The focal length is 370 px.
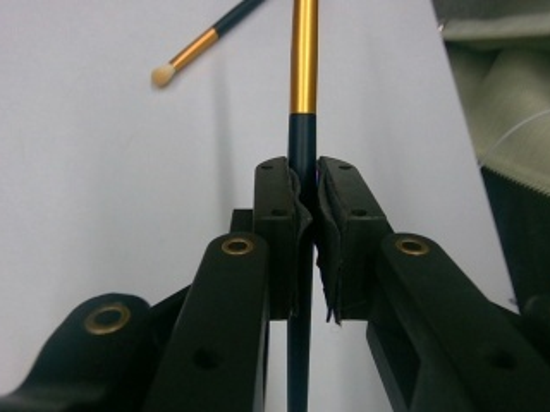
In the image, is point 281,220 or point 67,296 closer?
point 281,220

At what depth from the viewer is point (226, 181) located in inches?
7.95

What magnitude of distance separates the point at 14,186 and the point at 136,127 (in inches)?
2.84

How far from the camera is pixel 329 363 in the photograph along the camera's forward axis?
6.75 inches

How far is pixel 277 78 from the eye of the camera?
223 mm

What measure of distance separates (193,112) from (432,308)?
18.9cm

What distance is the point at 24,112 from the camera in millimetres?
217

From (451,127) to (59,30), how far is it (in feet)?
0.82

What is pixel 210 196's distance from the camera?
199mm

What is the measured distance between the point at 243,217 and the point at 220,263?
2.4cm

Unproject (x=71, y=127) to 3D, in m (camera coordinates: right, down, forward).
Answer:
(-0.117, -0.045, 0.214)

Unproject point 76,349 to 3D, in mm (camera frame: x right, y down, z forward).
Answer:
(-27, 19, 50)

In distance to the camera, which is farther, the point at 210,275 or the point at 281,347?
the point at 281,347

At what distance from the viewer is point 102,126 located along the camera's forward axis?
214 mm

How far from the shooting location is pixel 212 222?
0.638 feet

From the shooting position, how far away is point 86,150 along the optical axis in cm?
20.9

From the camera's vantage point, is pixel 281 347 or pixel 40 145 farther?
pixel 40 145
